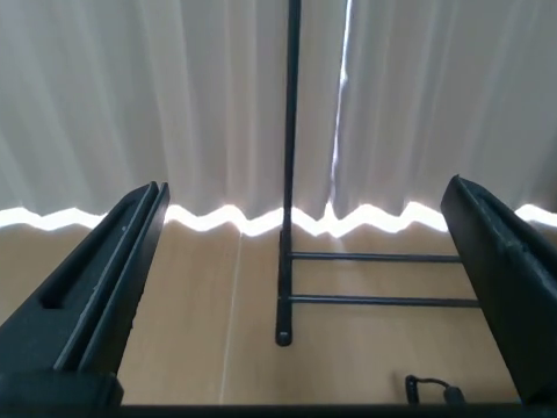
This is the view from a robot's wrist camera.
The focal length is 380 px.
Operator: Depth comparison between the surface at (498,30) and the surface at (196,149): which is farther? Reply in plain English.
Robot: Of the surface at (498,30) and the surface at (196,149), the one sitting further away is the surface at (196,149).
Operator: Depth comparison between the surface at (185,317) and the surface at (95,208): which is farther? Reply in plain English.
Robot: Of the surface at (185,317) and the surface at (95,208), the one sitting further away is the surface at (95,208).
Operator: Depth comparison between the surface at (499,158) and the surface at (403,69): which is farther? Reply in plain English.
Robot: Of the surface at (499,158) and the surface at (403,69), the one sitting further away is the surface at (499,158).
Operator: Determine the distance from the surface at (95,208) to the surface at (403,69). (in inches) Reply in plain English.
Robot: distance from the surface at (95,208) to the surface at (403,69) is roughly 39.6 inches
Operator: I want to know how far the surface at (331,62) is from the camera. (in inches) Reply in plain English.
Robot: The surface at (331,62) has a depth from the camera of 37.2 inches.
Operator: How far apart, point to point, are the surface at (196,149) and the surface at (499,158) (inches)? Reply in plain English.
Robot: In the real scene, the surface at (196,149) and the surface at (499,158) are separated by 34.6 inches, point to point.
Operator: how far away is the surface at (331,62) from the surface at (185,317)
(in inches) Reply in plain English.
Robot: The real-world distance between the surface at (185,317) and the surface at (331,62) is approximately 28.9 inches.
